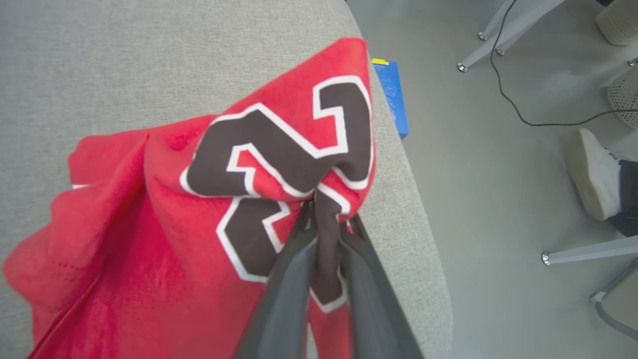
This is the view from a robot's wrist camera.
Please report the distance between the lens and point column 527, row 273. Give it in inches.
It's 32.9 in away.
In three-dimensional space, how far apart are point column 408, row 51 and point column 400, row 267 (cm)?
About 107.6 cm apart.
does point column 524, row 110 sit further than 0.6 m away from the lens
Yep
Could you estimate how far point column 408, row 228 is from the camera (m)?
Around 0.227 m.
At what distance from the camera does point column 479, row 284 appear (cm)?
Around 75.8 cm.
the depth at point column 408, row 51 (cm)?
Its depth is about 103.6 cm.
